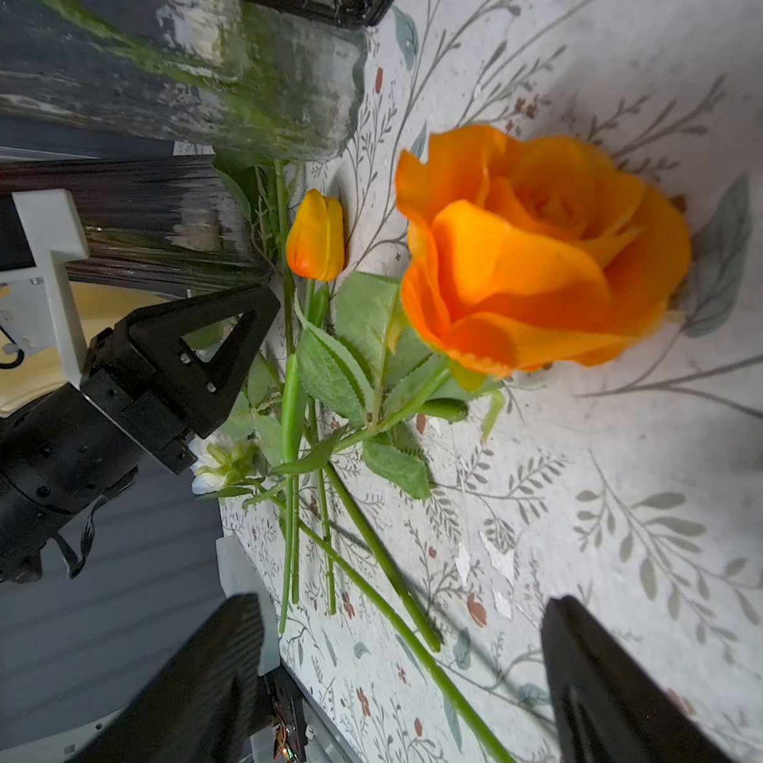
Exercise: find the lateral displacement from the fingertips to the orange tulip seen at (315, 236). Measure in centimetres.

Left by 5.2 cm

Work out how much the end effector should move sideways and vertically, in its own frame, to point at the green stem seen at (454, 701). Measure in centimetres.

Right by 2.2 cm, down by 12.4 cm

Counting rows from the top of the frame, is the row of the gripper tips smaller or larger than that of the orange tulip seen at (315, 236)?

Larger

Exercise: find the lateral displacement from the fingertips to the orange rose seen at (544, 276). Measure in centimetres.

Right by 2.8 cm

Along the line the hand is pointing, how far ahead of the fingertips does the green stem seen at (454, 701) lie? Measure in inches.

2.0 in

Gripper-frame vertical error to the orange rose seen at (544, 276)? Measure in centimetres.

Up by 6.5 cm

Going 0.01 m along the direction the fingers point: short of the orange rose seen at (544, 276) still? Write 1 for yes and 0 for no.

1

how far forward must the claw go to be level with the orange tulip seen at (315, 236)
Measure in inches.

7.1 in

